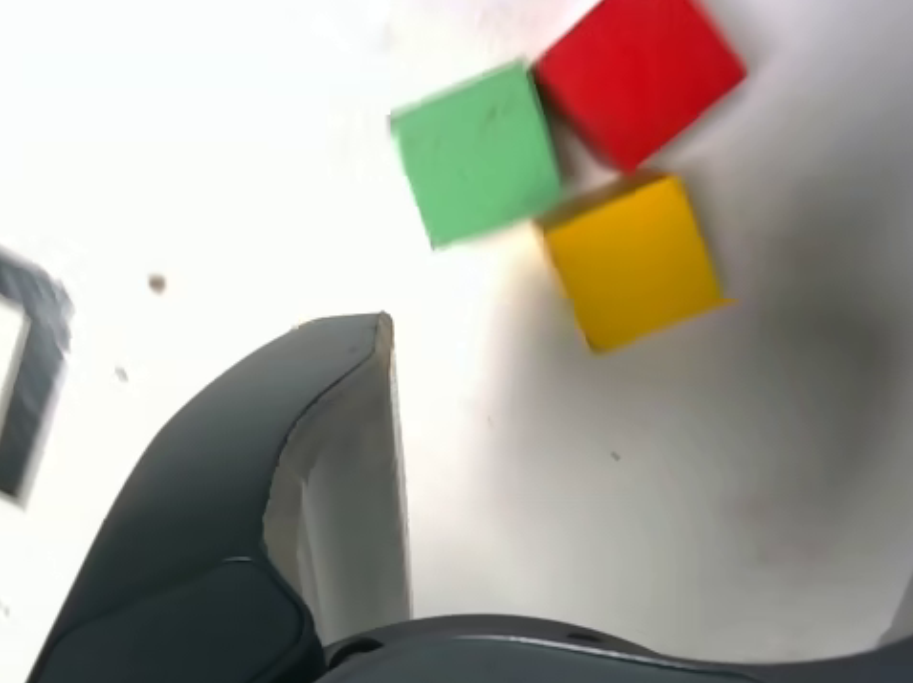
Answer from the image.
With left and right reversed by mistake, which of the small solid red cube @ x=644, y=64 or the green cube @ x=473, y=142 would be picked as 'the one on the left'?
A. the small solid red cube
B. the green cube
A
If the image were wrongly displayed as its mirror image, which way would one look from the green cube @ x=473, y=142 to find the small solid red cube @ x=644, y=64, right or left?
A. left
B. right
A
